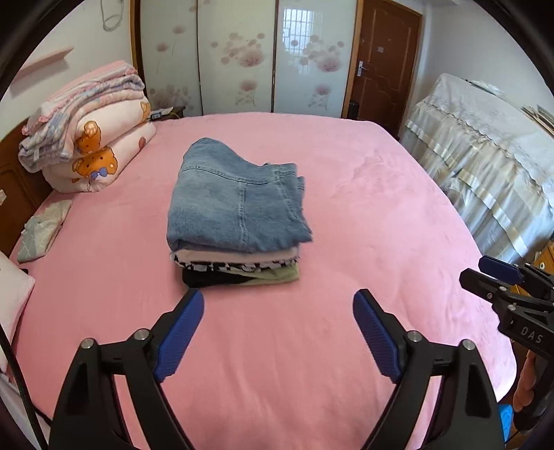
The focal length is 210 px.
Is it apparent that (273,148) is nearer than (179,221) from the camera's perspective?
No

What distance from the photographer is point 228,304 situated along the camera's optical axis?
44.2cm

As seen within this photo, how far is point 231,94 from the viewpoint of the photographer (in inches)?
66.23

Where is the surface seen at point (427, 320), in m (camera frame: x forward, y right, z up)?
(0.406, 0.380, -0.213)

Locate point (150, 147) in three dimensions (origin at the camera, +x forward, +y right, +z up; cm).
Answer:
(97.0, -70.5, 49.1)

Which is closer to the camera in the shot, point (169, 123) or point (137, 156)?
point (137, 156)

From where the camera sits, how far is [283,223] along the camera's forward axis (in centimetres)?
41.1

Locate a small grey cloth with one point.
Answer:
(41, 224)

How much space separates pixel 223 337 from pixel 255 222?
0.803 ft

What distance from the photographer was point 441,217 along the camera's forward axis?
0.64 metres

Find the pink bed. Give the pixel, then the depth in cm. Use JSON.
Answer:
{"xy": [381, 215], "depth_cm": 63.6}

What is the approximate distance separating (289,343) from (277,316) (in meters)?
0.06

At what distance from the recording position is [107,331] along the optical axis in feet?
1.15

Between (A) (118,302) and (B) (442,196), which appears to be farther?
(B) (442,196)

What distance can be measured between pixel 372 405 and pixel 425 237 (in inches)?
20.73

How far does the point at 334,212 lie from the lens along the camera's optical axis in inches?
25.41

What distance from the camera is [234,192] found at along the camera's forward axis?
1.502 feet

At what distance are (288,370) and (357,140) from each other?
3.710ft

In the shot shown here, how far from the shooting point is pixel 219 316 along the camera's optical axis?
422mm
